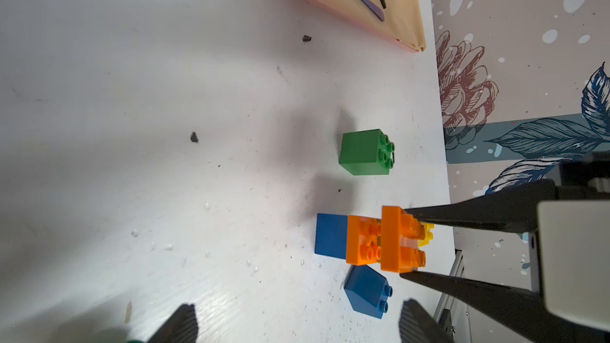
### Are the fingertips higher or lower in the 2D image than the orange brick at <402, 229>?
lower

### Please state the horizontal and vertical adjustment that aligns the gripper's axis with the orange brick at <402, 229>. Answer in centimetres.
right 7 cm; down 3 cm

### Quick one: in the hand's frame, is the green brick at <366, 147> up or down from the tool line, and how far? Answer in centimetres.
down 2 cm

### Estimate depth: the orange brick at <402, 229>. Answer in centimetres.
~18 cm

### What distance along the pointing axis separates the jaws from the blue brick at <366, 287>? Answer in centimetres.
~12 cm

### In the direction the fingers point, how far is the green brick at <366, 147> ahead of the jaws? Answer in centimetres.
~17 cm

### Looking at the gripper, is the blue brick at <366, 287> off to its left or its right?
right

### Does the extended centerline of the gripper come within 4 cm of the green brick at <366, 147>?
no

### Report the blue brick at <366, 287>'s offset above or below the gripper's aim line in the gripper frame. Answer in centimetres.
down 13 cm

